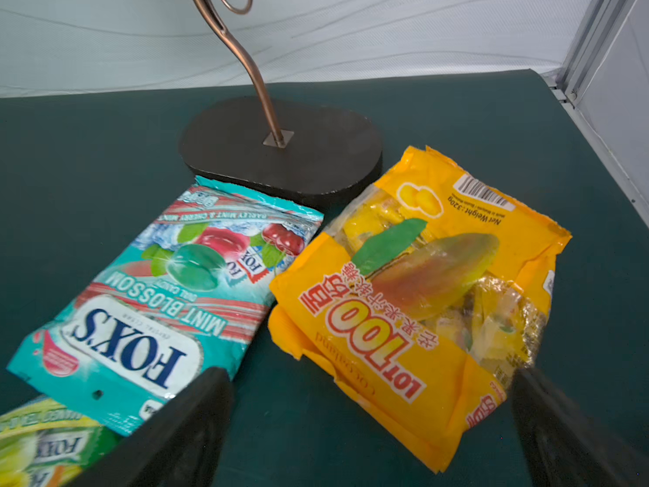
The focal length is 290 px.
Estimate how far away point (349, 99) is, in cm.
38.6
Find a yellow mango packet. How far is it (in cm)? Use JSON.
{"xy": [415, 294], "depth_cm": 17.7}
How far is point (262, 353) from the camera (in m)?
0.207
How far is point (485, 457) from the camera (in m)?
0.173
